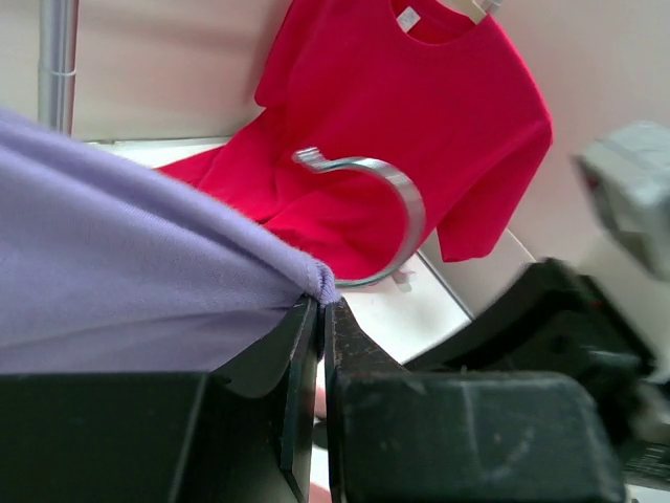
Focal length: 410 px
(1) I need to know if the point at (572, 160) is closer than 100cm to the camera.
Solution: Yes
(2) I'd like the distance from the camera to the point at (549, 356). Tell me briefly.
Solution: Estimated at 14.4cm.
(3) ok so the point at (380, 137) and the point at (68, 303), which one is further away from the camera in this shot
Tell me briefly.
Solution: I think the point at (380, 137).
(4) Camera distance of the point at (255, 91)? Tell me briefly.
Solution: That's 72.1cm.
(5) Say how far the point at (402, 354) is from the point at (380, 137). Tell me briefly.
Solution: About 33.9cm.
(6) Find the depth of the point at (582, 375). Tell me briefly.
Solution: It's roughly 13.1cm from the lens.
(7) depth of the point at (402, 354)
Tell me briefly.
Solution: Approximately 63.2cm.
(8) Distance from the point at (68, 303) to the point at (582, 375)? Tell me briefly.
Solution: Roughly 18.2cm.
